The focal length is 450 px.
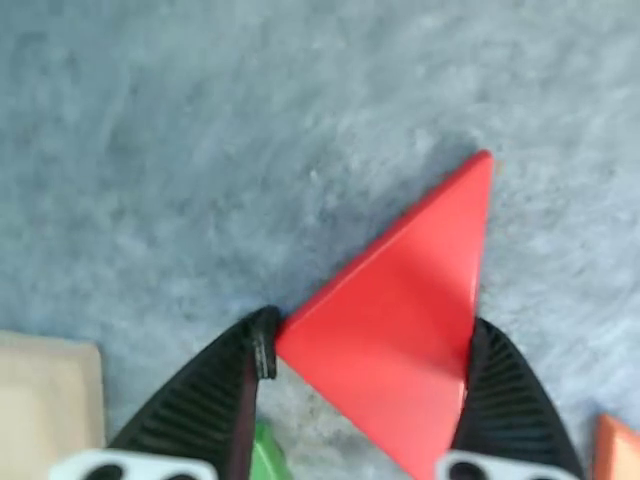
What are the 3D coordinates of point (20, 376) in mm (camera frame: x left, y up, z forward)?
(81, -35, 117)

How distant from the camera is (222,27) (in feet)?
0.316

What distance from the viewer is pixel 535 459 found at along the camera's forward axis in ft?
0.253

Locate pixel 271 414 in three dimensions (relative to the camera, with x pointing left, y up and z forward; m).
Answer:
(0.017, -0.051, 0.132)

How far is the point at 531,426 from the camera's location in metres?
0.084

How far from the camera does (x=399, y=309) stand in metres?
0.107

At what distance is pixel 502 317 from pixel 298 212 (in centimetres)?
6.0

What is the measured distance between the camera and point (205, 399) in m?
0.089

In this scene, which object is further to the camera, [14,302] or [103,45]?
[14,302]

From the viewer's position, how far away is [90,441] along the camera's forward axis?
125mm

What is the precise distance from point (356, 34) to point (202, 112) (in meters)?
0.038

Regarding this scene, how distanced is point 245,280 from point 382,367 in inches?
1.62

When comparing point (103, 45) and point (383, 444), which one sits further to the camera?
point (383, 444)

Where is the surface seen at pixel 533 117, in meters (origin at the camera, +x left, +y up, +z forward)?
(-0.045, 0.027, 0.101)

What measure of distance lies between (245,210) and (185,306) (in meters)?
0.032

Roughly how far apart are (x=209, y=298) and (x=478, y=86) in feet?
0.273

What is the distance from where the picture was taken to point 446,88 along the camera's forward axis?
9.9 cm

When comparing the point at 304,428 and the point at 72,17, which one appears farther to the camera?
the point at 304,428

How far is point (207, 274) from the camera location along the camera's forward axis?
4.58 inches

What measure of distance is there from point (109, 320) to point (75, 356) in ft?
0.038

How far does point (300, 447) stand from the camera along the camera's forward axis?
0.136 m
